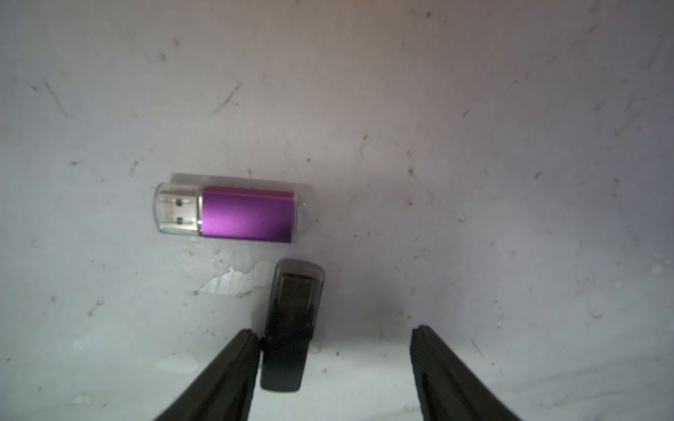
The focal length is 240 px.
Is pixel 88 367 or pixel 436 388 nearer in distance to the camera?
pixel 436 388

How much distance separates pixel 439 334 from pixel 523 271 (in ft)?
0.147

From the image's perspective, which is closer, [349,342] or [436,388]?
[436,388]

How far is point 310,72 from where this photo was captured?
0.080 meters

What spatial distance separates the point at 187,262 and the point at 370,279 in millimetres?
73

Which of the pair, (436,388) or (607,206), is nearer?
(436,388)

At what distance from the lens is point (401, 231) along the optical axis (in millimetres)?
95

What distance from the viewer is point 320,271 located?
9.6 centimetres

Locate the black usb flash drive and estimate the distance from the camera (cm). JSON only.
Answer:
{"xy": [290, 320], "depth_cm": 8.9}

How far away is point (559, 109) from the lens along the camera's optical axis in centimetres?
8.8

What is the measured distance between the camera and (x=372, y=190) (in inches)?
3.56

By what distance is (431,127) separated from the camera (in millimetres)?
87

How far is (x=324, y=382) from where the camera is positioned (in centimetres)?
10.9

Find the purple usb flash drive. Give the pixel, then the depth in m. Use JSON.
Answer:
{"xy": [248, 213], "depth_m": 0.081}

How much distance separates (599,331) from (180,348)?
191 millimetres

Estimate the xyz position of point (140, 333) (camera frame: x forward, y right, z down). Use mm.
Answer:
(97, -79, 48)

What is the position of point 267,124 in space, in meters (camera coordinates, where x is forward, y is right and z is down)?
(0.082, -0.023, -0.027)

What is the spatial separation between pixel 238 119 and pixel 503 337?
14.3cm

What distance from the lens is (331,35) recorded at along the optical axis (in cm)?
7.8
